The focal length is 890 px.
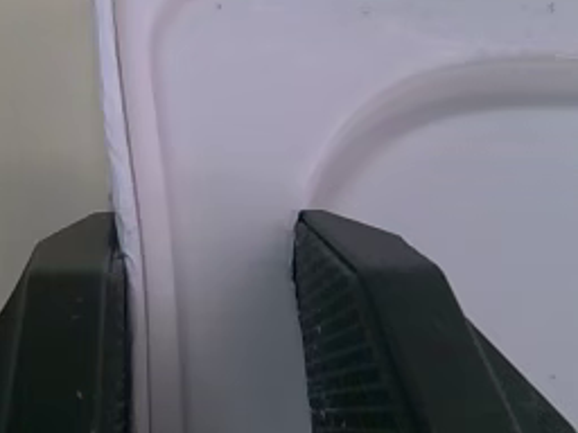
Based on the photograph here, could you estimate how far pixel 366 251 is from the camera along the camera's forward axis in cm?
8.3

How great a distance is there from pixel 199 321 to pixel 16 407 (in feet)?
0.109

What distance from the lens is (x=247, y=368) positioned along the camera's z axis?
96 millimetres

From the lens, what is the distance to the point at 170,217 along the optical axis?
10.0 cm

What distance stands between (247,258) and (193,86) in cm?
2.2

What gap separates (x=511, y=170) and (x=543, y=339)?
0.022 m

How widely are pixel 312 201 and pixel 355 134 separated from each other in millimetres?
11

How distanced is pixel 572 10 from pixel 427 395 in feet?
0.233

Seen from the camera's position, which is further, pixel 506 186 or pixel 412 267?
pixel 506 186

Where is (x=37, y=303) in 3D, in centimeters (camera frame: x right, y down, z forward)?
(-2.1, 0.7, 7.2)

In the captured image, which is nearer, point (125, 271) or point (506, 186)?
point (125, 271)

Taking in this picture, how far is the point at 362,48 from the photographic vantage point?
11.4cm

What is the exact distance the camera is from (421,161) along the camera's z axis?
11.6 cm

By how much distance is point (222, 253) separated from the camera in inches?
3.94

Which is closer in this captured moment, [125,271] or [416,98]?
[125,271]

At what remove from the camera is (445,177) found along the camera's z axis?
0.117 m

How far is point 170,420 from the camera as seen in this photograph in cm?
9.1

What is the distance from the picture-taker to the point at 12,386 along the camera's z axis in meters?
0.066

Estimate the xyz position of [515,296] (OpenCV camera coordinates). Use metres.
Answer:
(0.027, 0.009, 0.113)

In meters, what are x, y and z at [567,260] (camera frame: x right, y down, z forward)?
(0.033, 0.005, 0.116)
